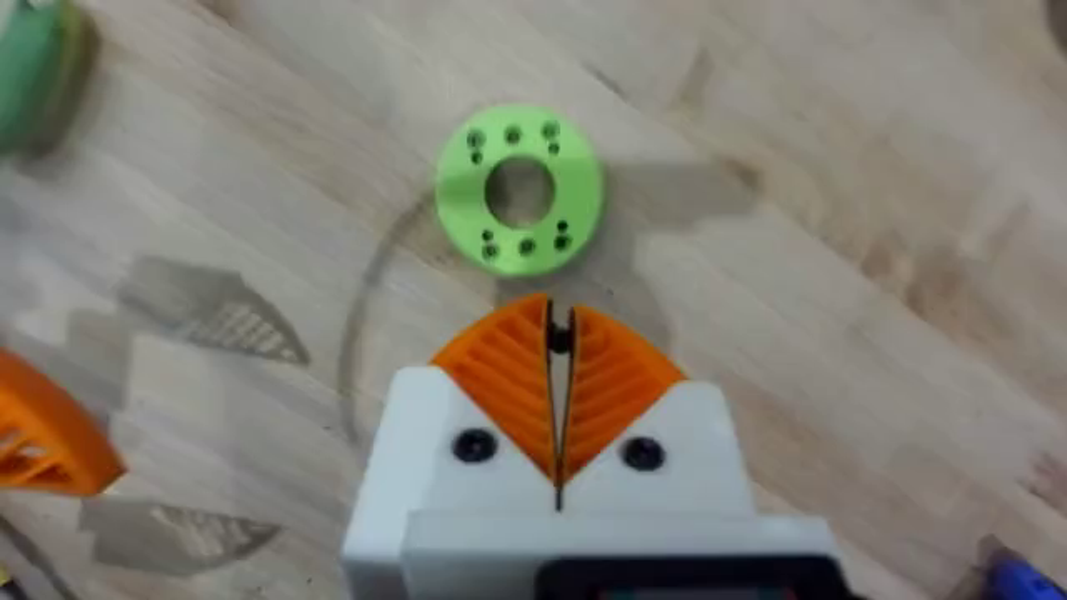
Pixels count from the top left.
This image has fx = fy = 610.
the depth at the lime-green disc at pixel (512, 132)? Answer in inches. 12.5 inches.
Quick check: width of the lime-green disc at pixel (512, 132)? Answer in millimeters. Approximately 87 millimeters.
